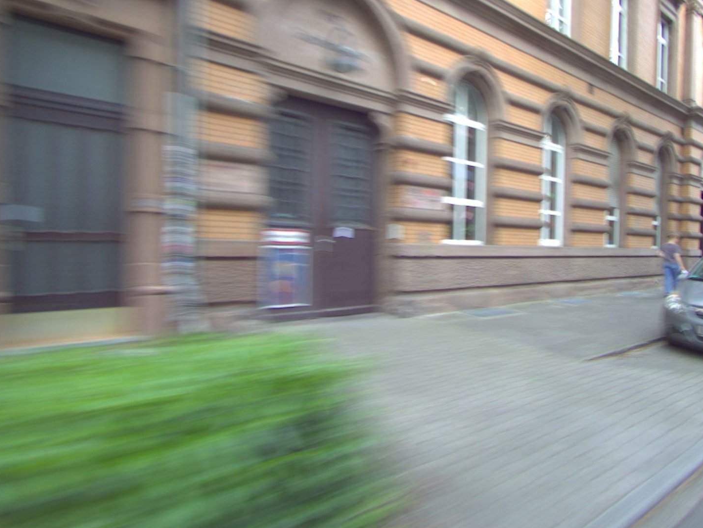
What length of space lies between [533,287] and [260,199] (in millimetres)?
6656

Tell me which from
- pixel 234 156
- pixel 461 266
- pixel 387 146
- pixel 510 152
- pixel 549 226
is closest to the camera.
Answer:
pixel 234 156

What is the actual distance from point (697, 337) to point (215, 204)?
661 cm

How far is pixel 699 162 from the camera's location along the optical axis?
15823mm

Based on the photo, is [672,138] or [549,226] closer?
[549,226]

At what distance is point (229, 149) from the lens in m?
6.15

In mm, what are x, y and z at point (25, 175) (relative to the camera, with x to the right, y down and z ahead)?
(-3379, -886, 5248)

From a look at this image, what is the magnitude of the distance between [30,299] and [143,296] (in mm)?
1048

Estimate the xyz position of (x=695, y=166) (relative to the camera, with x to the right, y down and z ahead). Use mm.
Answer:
(11659, -3175, 15668)

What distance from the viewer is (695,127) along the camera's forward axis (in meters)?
15.6

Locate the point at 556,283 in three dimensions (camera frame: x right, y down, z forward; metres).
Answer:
(4.77, 0.43, 11.04)

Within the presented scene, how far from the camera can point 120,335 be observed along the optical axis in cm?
581

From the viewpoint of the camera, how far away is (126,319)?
5.86 metres

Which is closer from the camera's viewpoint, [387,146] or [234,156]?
[234,156]

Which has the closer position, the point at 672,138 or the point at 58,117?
the point at 58,117

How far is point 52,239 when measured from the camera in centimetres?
540

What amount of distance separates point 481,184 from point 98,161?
6.98 meters

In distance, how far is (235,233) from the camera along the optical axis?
6347 millimetres

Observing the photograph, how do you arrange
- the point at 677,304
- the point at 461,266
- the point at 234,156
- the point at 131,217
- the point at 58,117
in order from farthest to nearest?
1. the point at 461,266
2. the point at 677,304
3. the point at 234,156
4. the point at 131,217
5. the point at 58,117

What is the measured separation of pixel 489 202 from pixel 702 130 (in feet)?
38.1

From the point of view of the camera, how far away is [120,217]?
5751mm

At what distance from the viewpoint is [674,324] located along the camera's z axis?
6.71 m

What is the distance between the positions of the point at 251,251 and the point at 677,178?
15.3 metres
